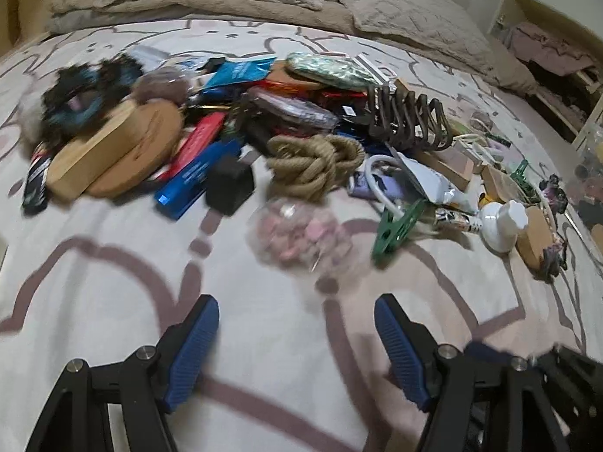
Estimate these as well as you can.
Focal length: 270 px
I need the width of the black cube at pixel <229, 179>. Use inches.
Approx. 1.2 in.
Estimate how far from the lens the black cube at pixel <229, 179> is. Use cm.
Approx. 16.0 cm.
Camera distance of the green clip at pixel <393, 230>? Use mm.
Approx. 164 mm.
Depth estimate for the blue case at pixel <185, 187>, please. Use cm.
Approx. 16.4 cm.
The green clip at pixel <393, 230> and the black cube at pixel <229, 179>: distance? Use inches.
Approx. 4.3 in.
